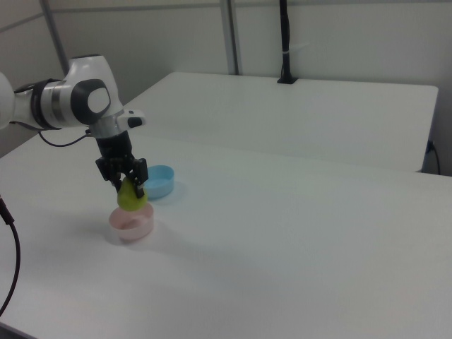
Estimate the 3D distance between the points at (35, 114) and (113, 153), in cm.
19.2
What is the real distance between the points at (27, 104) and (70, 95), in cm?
10.2
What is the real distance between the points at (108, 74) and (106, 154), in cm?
18.5
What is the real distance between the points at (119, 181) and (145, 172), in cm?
9.8
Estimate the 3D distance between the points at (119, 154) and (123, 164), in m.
0.038
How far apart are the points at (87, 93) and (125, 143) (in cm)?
18.1
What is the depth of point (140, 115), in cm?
99.3
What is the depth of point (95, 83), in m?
0.892
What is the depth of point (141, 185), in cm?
106.2
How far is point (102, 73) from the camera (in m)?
0.924
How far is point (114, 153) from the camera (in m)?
1.000
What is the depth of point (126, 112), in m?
0.997
